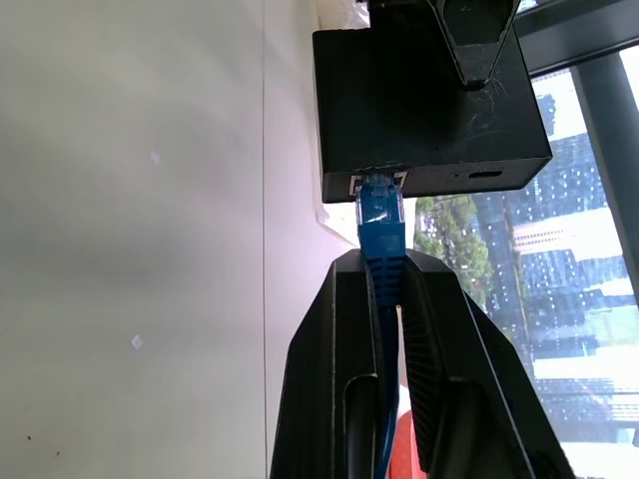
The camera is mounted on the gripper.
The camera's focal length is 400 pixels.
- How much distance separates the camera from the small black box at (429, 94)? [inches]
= 3.9
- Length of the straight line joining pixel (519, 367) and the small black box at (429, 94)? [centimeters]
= 6.8
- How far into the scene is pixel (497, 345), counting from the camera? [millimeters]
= 65
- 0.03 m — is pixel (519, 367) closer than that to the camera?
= no
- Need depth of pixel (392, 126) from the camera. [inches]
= 3.8
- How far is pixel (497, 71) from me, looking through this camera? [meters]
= 0.100
